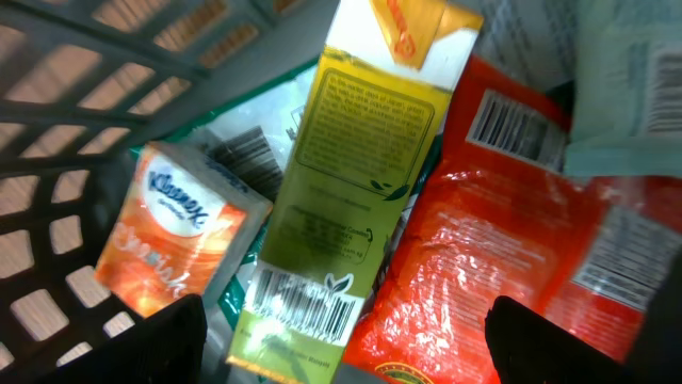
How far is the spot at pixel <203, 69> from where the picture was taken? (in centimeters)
14.2
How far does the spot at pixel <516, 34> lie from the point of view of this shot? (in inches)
5.4
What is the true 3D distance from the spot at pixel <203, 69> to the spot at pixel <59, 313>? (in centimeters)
12.5
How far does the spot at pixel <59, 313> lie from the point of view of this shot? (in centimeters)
15.2
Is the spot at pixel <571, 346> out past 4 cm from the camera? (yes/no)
yes
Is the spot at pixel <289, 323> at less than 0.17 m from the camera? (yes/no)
yes
